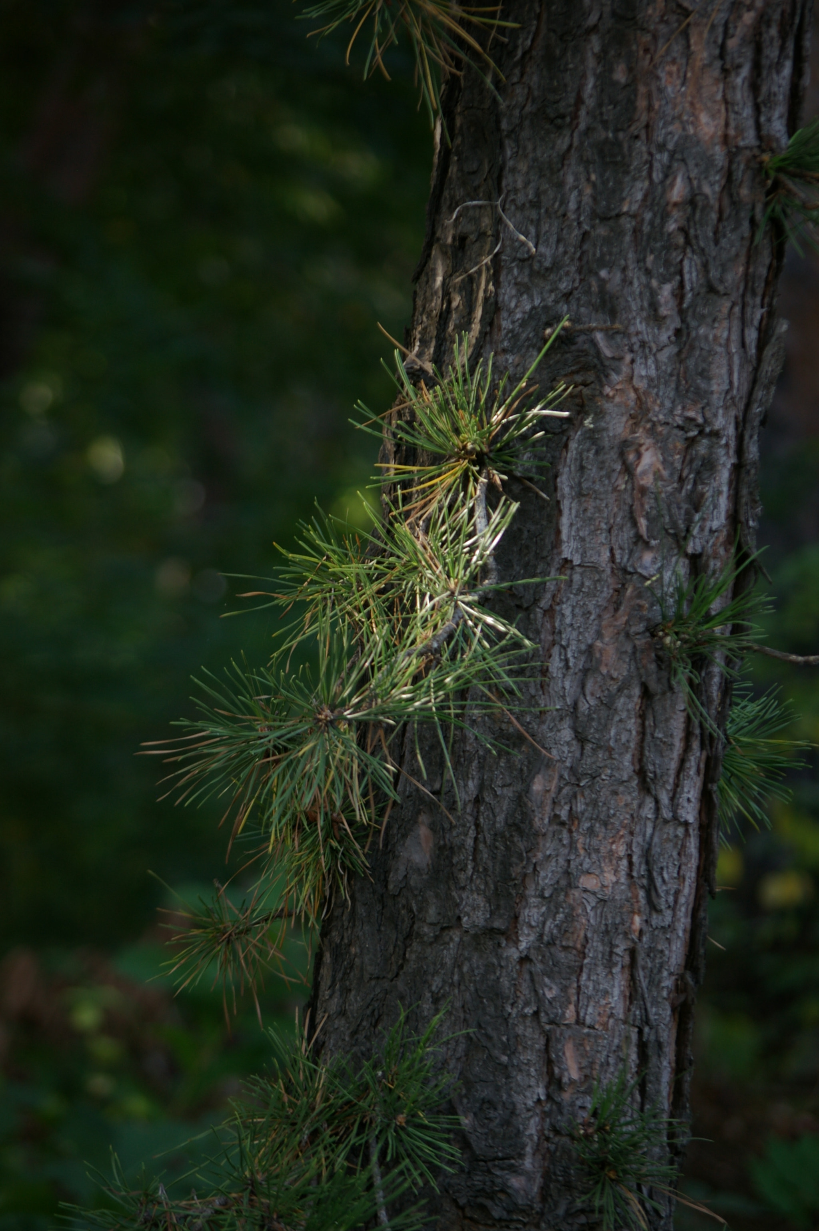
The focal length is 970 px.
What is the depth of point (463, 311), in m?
0.621
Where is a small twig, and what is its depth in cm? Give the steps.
Pixel: (484, 524)
Opposite edges: (482, 471), (492, 585)
Size in pixels = √((492 − 482)² + (585 − 471)²) = 114 px
Actual size ≈ 6.7 cm
Distance from the camera = focal length × actual size / size in pixels = 970 × 6.7 / 114 = 57.0 cm
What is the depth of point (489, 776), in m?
0.593
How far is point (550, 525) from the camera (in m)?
0.593
